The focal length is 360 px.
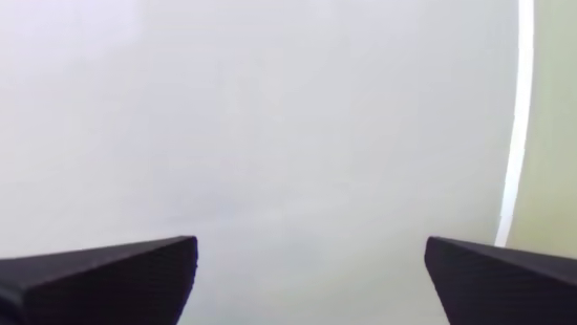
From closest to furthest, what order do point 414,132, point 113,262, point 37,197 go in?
point 113,262 < point 37,197 < point 414,132

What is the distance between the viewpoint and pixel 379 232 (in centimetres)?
42.8

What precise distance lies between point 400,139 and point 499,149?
19.2 cm

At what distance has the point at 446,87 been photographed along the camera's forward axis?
39.5 cm

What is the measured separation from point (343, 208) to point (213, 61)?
212mm

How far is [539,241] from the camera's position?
0.475 m

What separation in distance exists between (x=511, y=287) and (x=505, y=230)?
554 mm

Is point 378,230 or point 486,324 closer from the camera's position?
point 486,324

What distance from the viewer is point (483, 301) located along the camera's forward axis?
2.76 inches

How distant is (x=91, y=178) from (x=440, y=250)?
31.2 centimetres

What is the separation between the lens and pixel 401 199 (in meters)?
0.424

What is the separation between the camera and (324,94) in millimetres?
351

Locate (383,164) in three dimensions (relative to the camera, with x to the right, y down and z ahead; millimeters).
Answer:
(107, 2, 400)

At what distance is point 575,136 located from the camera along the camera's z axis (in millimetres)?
395

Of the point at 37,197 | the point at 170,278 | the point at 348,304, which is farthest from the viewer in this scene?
the point at 348,304

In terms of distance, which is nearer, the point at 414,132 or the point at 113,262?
the point at 113,262

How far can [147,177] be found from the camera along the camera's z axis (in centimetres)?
32.2

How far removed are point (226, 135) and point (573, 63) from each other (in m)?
0.458

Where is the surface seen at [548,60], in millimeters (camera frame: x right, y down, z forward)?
(356, -141, 389)

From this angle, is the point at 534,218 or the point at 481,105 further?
the point at 534,218

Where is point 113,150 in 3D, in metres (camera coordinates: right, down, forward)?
(-0.161, -0.010, 0.304)

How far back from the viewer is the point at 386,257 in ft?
1.461

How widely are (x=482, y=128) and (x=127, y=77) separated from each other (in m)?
0.430
